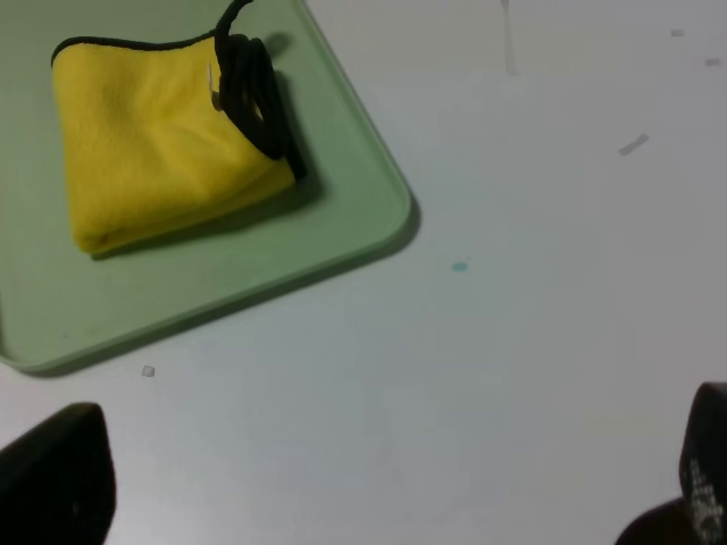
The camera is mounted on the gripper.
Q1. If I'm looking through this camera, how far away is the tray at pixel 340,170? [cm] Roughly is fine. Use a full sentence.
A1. In this image, the depth of the tray at pixel 340,170 is roughly 47 cm.

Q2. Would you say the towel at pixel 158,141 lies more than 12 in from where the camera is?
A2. Yep

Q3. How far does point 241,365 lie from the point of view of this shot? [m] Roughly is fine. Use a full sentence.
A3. The range from the camera to point 241,365 is 0.40 m.

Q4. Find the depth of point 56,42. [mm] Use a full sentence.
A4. From the lens, point 56,42 is about 559 mm away.

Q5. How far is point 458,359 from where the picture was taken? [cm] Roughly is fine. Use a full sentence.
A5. Point 458,359 appears at a camera distance of 39 cm.

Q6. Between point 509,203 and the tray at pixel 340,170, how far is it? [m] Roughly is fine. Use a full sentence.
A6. A string stretched from the tray at pixel 340,170 to point 509,203 would measure 0.12 m.

